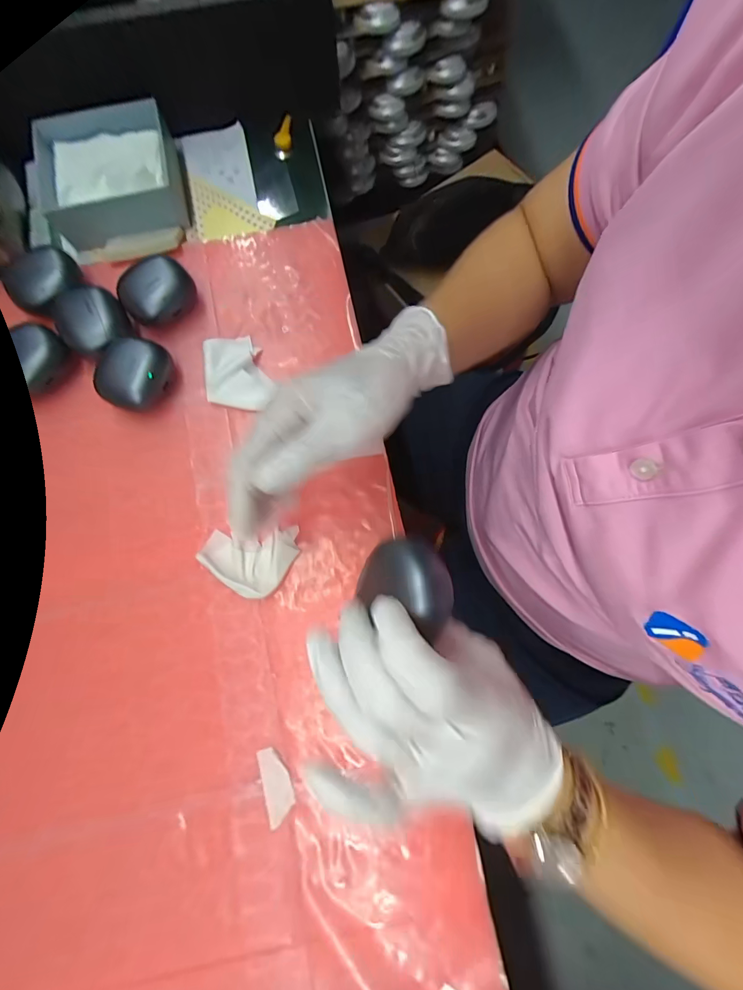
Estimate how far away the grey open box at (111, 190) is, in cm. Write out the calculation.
Opposite edges: (97, 107), (127, 259)
True size ≈ 14.3 cm
Size in the image = √((127 - 97)² + (259 - 107)²) = 155 px
Focal length ≈ 380 px
Depth = focal length · true size / size in the image = 380 · 14.3 / 155 = 35.1 cm
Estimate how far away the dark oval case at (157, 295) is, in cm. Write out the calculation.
Opposite edges: (125, 311), (188, 272)
True size ≈ 6.1 cm
Size in the image = √((188 - 125)² + (311 - 272)²) = 74 px
Depth = focal length · true size / size in the image = 380 · 6.1 / 74 = 31.3 cm
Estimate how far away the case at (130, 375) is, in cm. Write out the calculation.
Opposite edges: (93, 375), (177, 375)
True size ≈ 6.6 cm
Size in the image = 177 - 93 = 84 px
Depth = focal length · true size / size in the image = 380 · 6.6 / 84 = 29.9 cm
